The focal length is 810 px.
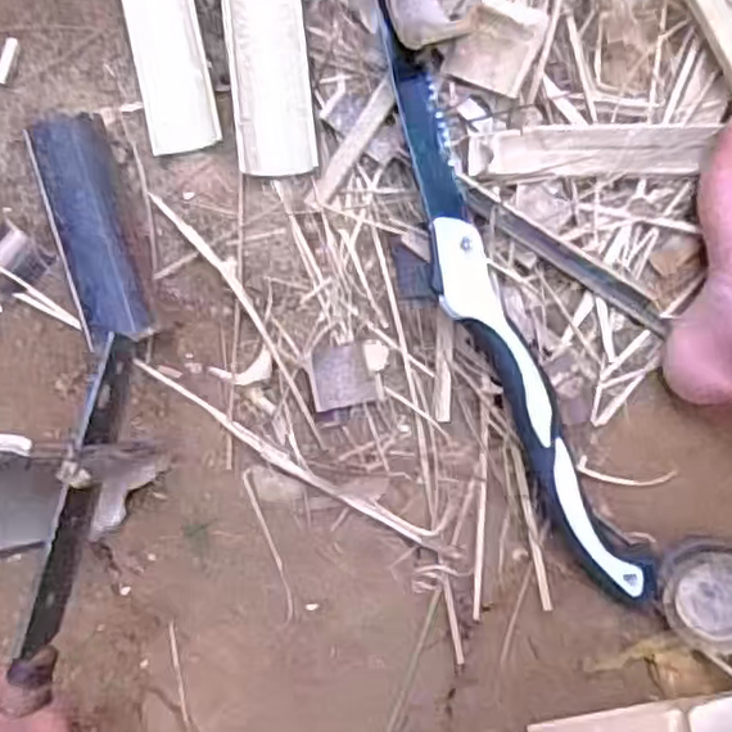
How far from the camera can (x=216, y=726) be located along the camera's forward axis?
2.195 feet

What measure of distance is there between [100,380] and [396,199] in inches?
11.29

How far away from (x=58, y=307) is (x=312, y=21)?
1.036 feet

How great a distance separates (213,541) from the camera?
2.207 ft

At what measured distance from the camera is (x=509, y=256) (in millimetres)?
667

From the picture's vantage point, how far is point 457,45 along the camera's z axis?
63.5cm

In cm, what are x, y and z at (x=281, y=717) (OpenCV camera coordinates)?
(-6.8, 28.1, 66.9)

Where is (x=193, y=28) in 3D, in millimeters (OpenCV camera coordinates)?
(-136, -265, 626)

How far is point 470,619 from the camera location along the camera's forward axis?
67.2cm

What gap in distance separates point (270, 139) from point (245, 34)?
8.5 centimetres

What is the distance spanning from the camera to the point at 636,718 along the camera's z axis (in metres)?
0.65

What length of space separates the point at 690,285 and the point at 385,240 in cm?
25.1

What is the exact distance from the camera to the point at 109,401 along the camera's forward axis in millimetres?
540

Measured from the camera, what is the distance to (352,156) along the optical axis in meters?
0.66

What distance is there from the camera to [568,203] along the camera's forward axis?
663 millimetres

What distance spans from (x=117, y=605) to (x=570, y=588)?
36.6cm

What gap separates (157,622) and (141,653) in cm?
2.7

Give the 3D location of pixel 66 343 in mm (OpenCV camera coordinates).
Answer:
(-251, -19, 680)
